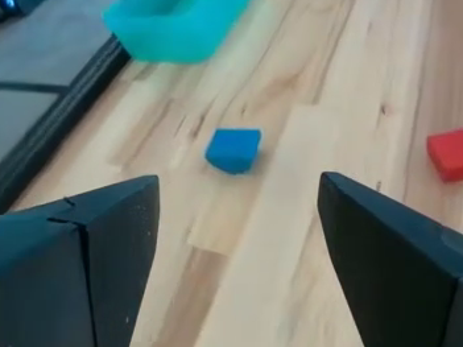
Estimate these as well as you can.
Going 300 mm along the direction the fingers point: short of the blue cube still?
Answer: no
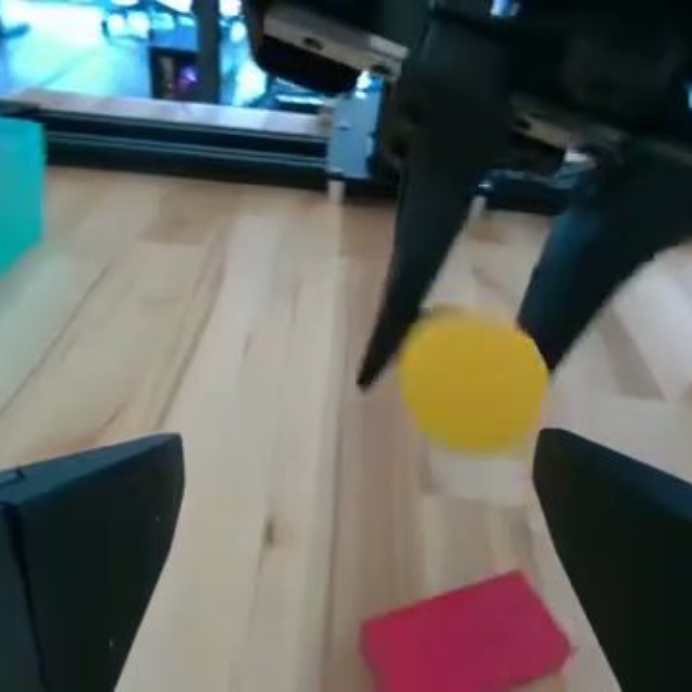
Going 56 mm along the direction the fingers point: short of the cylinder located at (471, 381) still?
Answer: no
